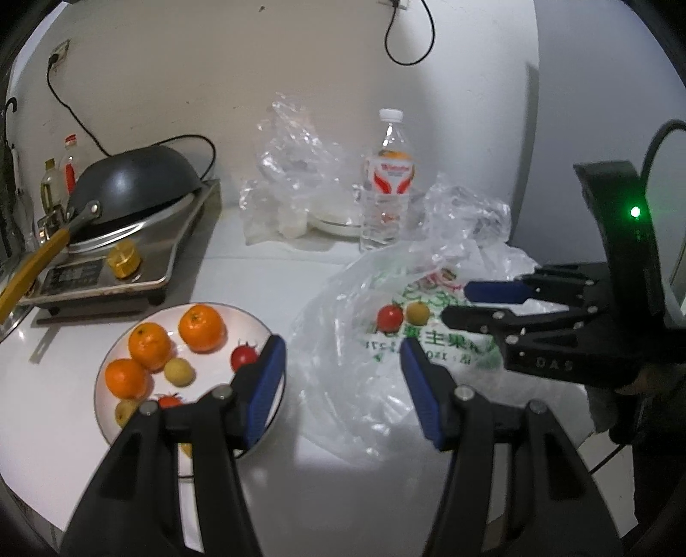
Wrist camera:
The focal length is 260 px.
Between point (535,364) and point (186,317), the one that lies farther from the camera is point (186,317).
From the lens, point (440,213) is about 31.8 centimetres away.
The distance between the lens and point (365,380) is 21.0 centimetres.
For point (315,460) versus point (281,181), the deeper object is point (281,181).
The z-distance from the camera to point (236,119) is 50.3 centimetres.
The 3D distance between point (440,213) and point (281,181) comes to 22.0 centimetres.
